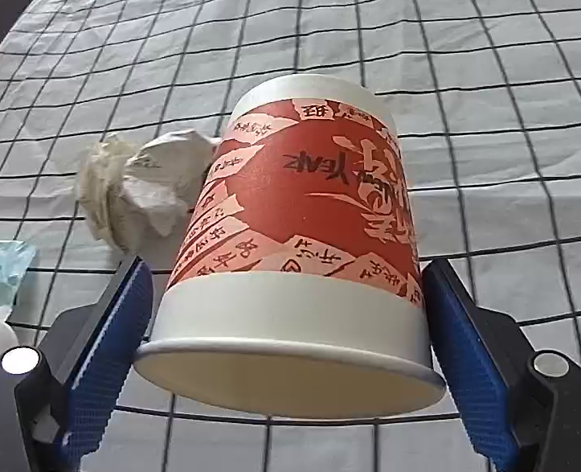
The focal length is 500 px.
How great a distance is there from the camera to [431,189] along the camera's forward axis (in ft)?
0.814

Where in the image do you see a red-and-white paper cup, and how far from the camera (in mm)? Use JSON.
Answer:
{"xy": [299, 244], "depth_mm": 98}

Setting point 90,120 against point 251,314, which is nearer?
point 251,314

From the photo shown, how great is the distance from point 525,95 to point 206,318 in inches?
10.23

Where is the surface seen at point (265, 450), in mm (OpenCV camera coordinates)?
(-10, 95, 203)

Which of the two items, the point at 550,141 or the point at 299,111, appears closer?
the point at 299,111

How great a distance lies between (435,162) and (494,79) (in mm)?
82

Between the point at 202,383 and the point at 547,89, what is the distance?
0.268m

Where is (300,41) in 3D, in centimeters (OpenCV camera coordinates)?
(0.7, -14.2, 34.3)

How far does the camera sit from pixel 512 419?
0.242 ft

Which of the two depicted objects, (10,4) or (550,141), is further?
(10,4)

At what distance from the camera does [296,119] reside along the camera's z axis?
118 mm

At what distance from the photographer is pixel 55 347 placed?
86 mm

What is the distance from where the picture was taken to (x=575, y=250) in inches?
8.45

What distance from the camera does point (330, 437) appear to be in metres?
0.200

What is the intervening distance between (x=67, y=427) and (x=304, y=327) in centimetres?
4.5

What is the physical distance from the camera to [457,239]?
23.4cm

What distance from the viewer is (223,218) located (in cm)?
10.6
